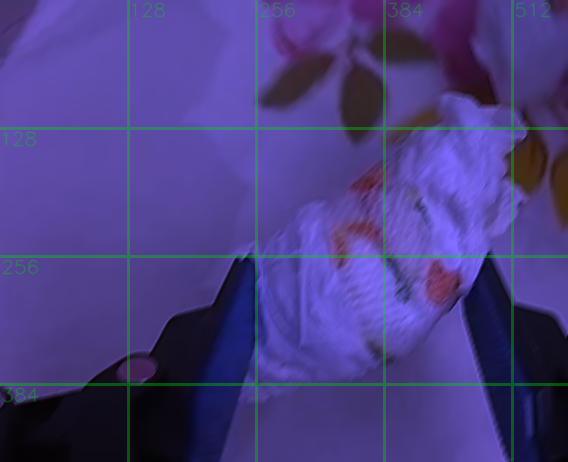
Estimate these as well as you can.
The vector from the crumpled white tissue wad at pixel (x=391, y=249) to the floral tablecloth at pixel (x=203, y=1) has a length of 14.3 cm.
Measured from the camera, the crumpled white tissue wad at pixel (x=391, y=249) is 10.2 cm away.
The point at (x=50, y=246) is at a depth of 19.9 cm.
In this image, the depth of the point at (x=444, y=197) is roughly 10.0 cm.
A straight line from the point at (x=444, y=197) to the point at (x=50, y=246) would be 16.0 cm long.
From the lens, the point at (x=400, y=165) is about 10.7 cm away.
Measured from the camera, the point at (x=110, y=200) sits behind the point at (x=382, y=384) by 4.1 cm.
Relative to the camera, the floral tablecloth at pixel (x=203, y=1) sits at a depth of 19.4 cm.
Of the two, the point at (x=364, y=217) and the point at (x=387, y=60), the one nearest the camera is the point at (x=364, y=217).
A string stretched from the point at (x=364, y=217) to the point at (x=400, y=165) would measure 1.3 cm.
